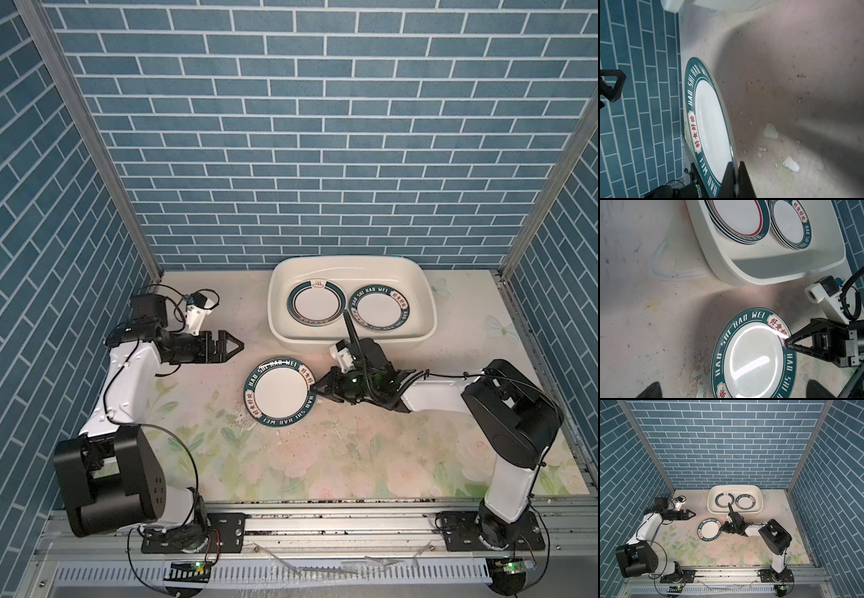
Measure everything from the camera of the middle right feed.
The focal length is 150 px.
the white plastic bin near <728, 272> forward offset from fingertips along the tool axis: 6.8 inches.
